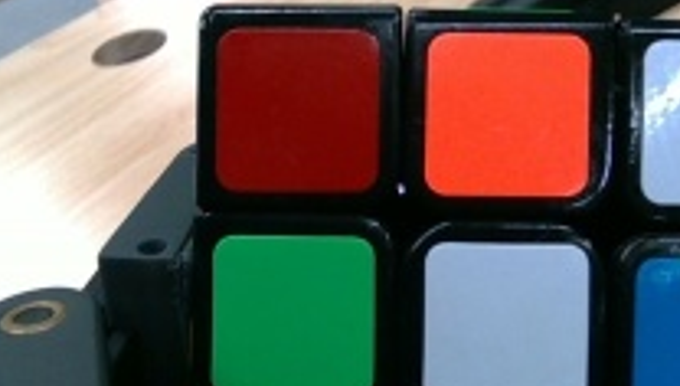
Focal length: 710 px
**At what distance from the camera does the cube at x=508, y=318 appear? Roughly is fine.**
7 centimetres

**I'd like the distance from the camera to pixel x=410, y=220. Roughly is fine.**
7 centimetres

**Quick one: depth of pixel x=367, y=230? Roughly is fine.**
7 centimetres

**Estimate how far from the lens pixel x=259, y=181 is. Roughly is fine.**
7 centimetres

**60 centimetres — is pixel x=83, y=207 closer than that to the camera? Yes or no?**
yes

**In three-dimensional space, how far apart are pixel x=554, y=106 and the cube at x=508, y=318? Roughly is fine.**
2 centimetres

